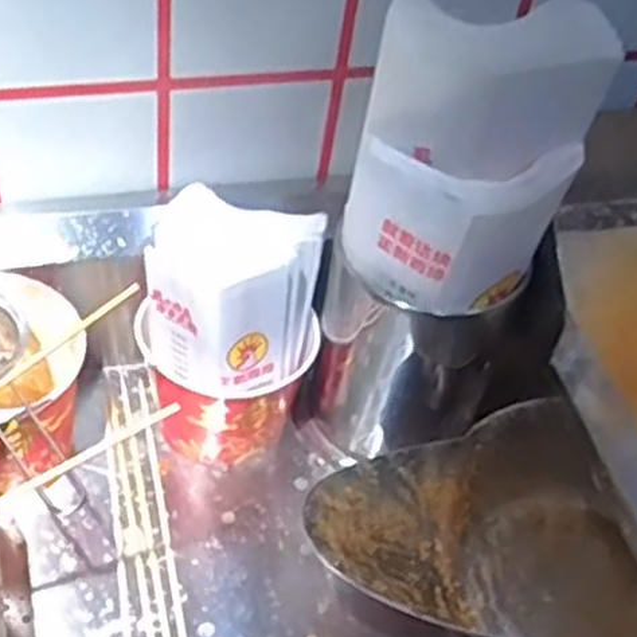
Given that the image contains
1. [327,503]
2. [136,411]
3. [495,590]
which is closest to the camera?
[327,503]

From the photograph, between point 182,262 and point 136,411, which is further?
point 136,411

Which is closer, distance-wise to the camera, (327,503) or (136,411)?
(327,503)

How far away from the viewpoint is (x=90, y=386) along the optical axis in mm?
715

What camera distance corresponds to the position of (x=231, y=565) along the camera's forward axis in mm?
632

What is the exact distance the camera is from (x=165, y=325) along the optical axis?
639 millimetres

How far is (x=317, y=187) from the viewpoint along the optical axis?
74.2 cm

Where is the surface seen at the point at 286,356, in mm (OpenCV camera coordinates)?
(-23, 27, 662)

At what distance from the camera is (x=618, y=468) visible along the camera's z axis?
22.63 inches

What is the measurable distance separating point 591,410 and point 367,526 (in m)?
0.156

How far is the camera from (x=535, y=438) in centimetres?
66.3

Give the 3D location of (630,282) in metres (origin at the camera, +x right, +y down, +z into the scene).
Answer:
(0.209, -0.020, 0.685)

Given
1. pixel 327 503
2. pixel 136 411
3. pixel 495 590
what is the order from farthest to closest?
pixel 136 411 > pixel 495 590 > pixel 327 503

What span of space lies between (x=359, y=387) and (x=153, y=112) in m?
0.242

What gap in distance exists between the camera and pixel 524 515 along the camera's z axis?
2.263 feet

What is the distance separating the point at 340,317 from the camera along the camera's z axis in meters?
0.653

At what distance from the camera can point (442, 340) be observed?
0.664m

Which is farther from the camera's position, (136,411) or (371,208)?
(136,411)

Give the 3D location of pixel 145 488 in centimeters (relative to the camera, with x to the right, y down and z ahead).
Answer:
(-12.4, 12.1, 66.4)

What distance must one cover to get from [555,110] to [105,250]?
0.308 m

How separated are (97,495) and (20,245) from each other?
18.6cm

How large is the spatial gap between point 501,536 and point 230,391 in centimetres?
22.0

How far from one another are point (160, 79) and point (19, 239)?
0.151 m
